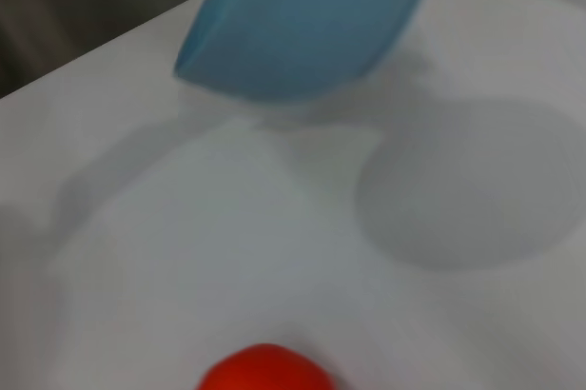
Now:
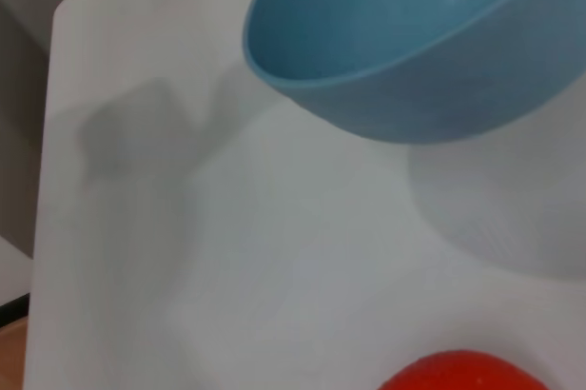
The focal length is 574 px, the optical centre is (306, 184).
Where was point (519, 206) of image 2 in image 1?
[296, 251]
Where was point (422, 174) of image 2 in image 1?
[233, 240]
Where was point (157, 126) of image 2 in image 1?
[21, 238]
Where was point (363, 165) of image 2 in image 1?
[191, 241]
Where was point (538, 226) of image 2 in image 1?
[308, 261]
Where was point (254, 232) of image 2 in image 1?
[109, 305]
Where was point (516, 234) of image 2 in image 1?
[294, 269]
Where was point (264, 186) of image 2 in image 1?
[116, 269]
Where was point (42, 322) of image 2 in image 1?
out of view
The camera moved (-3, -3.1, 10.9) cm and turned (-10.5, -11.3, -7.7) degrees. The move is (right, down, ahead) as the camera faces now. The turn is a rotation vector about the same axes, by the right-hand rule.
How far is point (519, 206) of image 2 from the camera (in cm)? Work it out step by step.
In image 1: (296, 251)
Lens distortion: small
With the camera's turn undone = (296, 251) rotated by (10.5, 11.3, 7.7) degrees = (408, 151)
Parallax in x = 408 - 519 = -111 px
Pixels from centre = 408 - 306 = 102 px
Depth = (focal length · move right - pixels from centre · move ahead) / parallax = (574 · (-3) - 102 · 10.9) / (-111) = (-1722 - 1111.8) / (-111) = -2833.8 / (-111) = 25.5 cm
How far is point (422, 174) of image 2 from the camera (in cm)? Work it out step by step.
In image 1: (233, 240)
Lens distortion: small
With the camera's turn undone = (233, 240) rotated by (10.5, 11.3, 7.7) degrees = (347, 132)
Parallax in x = 347 - 422 = -75 px
Pixels from centre = 347 - 306 = 41 px
Depth = (focal length · move right - pixels from centre · move ahead) / parallax = (574 · (-3) - 41 · 10.9) / (-75) = (-1722 - 446.9) / (-75) = -2168.9 / (-75) = 28.9 cm
